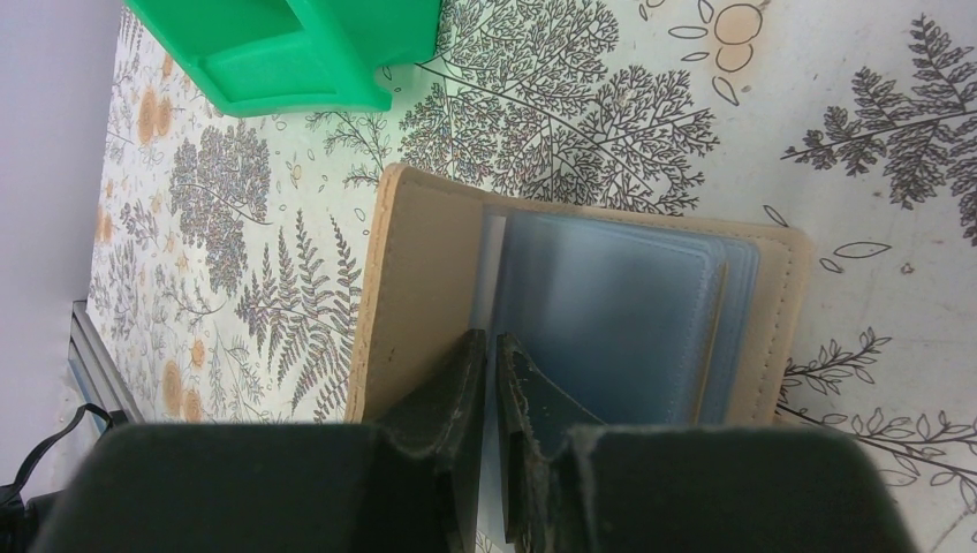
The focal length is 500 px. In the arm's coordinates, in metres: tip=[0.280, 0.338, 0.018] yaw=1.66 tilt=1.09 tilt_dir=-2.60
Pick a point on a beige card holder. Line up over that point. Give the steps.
Beige card holder: at (429, 221)
Where the gripper would land: (518, 340)
Error right in the picture ≈ 0.026 m (as if seen from straight overhead; perspective puts the point's pixel left of the landing spot)
Error up in the picture ≈ 0.028 m
Picture right, in the arm's axes = (cos(yaw), sin(yaw)) = (cos(1.66), sin(1.66)) = (-0.089, 0.996)
Picture up, in the arm's axes = (-sin(yaw), cos(yaw)) = (-0.996, -0.089)
Move = error right * picture right + error up * picture up = 0.026 * (-0.089, 0.996) + 0.028 * (-0.996, -0.089) = (-0.030, 0.023) m
Goal = tip + move = (0.280, 0.338) + (-0.030, 0.023) = (0.250, 0.361) m
Distance to move = sqrt((-0.030)^2 + 0.023^2) = 0.038 m
Lined up to begin with (within 0.02 m)? 0.038 >= 0.02, so no
